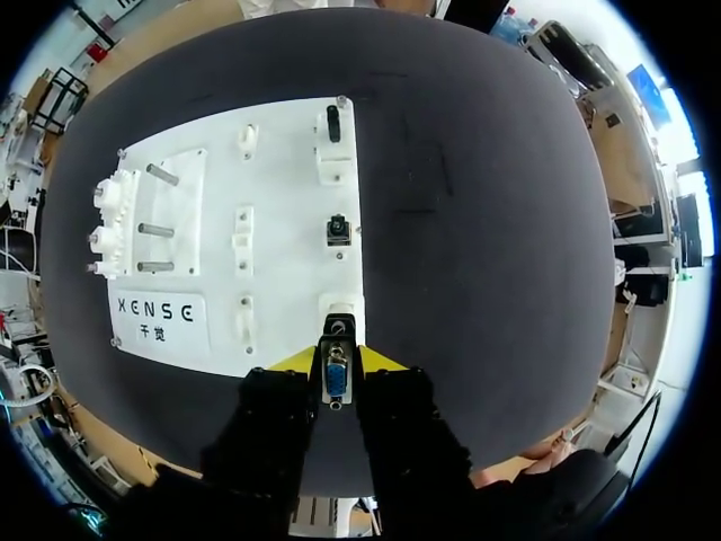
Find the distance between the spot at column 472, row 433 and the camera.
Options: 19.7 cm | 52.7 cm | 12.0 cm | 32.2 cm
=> 19.7 cm
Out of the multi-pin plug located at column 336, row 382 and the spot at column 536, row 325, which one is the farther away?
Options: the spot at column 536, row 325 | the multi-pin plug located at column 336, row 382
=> the spot at column 536, row 325
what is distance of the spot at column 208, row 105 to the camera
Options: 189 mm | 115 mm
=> 189 mm
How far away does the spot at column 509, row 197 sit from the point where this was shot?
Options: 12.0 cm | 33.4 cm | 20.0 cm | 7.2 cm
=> 20.0 cm
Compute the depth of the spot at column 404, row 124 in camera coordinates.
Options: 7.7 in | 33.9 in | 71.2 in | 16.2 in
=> 7.7 in
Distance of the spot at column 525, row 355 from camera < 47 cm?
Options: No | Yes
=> Yes
